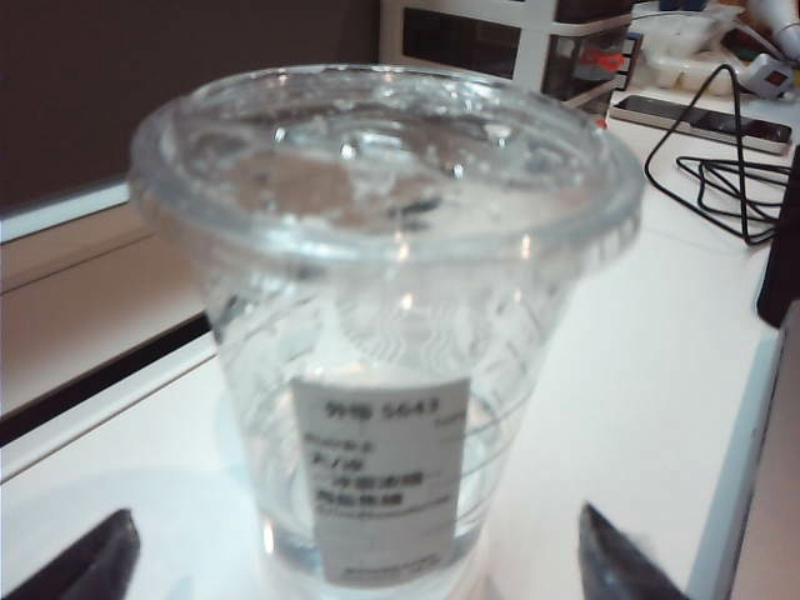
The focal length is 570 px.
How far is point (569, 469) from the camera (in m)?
0.200
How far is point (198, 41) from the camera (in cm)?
33.6
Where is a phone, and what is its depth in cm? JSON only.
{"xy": [765, 136], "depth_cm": 52.7}
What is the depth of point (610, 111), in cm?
58.4
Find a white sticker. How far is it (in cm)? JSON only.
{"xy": [381, 449], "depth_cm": 10.4}
